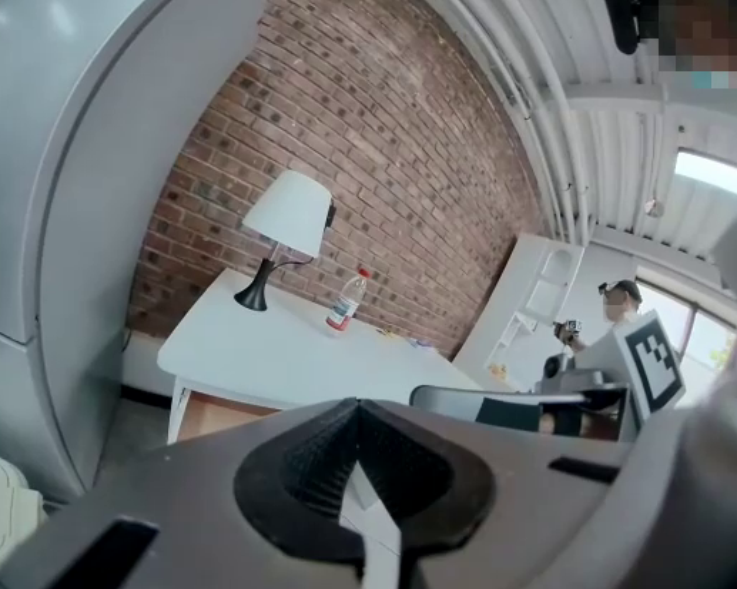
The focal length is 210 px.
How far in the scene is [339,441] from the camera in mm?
91

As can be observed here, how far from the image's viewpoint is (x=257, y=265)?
798 mm

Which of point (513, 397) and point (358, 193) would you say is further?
point (358, 193)

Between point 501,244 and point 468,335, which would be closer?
point 501,244

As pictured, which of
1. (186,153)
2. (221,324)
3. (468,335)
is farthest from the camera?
(468,335)

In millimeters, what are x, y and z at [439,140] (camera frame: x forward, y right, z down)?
(1014, 404, -848)

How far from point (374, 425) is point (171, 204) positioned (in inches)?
35.89

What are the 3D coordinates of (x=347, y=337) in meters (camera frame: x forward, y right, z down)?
(0.754, -0.075, 0.153)

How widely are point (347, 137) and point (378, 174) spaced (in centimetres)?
21.9

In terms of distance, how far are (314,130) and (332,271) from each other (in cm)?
61.1

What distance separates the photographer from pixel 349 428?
100 mm

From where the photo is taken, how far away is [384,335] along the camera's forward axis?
103.7cm

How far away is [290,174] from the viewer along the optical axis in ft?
1.510

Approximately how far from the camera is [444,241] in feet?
4.230

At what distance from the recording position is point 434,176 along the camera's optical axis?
107.9cm

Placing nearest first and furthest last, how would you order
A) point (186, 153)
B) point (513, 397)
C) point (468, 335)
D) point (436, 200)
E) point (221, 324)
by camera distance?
point (513, 397) → point (221, 324) → point (186, 153) → point (436, 200) → point (468, 335)

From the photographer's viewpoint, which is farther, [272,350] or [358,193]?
[358,193]

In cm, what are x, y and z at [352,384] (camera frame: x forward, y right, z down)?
(47.0, -3.4, 20.5)

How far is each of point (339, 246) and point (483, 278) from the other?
1319 mm

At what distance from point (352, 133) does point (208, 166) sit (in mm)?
591

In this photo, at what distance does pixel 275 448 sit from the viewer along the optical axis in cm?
5.8

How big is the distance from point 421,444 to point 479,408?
6.1 cm

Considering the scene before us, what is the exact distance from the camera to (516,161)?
1.435 m
